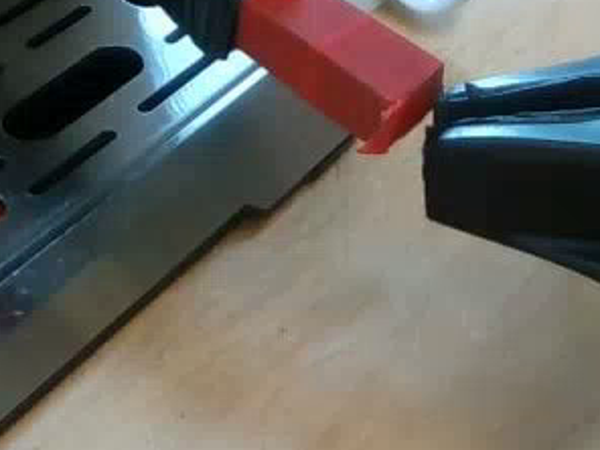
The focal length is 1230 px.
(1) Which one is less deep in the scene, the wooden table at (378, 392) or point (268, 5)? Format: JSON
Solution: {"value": "point (268, 5)"}
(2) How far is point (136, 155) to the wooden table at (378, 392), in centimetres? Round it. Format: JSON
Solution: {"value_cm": 11}
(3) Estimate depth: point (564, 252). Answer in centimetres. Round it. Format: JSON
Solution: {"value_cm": 26}
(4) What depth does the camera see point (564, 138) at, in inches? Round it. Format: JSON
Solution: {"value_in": 10}
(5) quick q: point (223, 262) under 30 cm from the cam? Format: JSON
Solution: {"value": false}
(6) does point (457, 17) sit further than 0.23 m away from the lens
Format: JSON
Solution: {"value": true}
